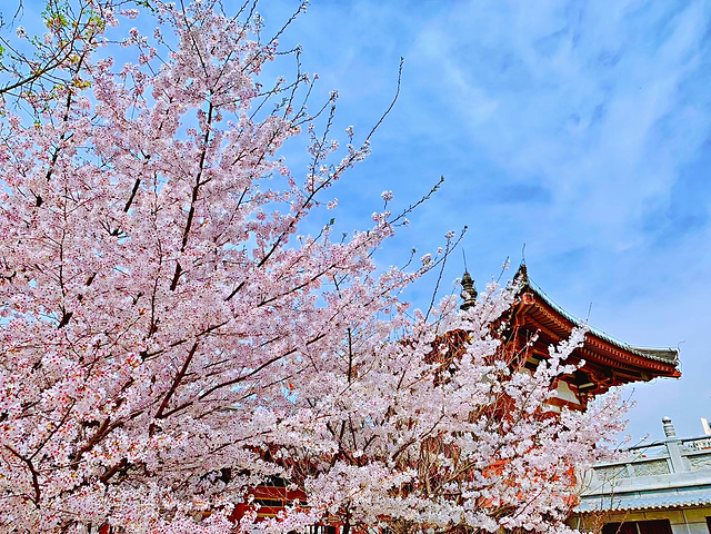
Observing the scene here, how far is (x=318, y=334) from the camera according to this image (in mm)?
4555

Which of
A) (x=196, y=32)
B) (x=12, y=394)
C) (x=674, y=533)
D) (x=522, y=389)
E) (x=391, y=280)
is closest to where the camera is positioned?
(x=12, y=394)

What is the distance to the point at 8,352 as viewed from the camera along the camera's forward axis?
311cm

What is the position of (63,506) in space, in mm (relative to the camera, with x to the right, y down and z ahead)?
(-1710, 1404, 2721)

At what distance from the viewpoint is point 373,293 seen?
5078mm

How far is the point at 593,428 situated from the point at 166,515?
488 centimetres

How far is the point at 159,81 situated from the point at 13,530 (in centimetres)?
354

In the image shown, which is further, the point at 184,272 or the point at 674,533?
the point at 674,533

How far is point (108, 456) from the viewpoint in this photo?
275 cm

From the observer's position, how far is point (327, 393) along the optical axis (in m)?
4.68

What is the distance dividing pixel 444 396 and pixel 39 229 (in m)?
4.08

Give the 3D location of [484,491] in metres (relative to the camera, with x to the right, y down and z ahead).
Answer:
(1.47, 2.55, 5.28)

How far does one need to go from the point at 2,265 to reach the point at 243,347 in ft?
7.07

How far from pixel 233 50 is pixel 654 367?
16254 mm

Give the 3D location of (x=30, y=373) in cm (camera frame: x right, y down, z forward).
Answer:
(-223, 73, 318)

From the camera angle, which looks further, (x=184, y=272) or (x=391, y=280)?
(x=391, y=280)

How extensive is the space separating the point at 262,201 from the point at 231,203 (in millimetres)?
465

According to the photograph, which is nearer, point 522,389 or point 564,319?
point 522,389

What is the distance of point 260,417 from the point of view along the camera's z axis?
3.79 m

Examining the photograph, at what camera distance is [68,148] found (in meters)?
4.43

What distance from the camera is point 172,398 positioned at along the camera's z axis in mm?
4398

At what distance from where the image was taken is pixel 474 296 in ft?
35.8

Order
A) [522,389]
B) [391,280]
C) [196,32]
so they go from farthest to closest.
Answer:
[522,389], [391,280], [196,32]
